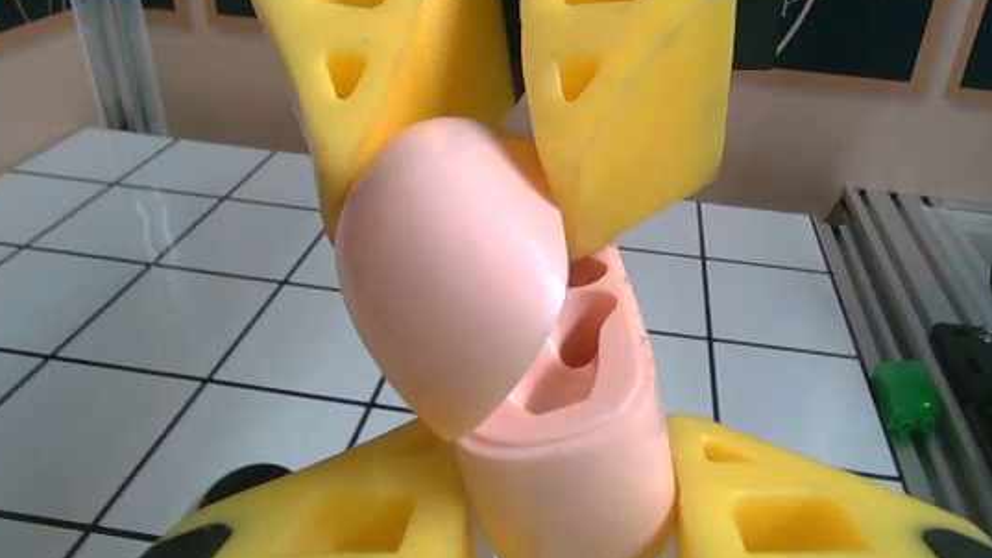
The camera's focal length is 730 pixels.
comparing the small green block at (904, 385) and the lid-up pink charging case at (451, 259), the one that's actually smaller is the lid-up pink charging case.
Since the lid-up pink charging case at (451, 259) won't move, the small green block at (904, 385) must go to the left in the image to meet it.
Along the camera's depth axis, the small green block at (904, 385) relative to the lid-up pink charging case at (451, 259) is farther.
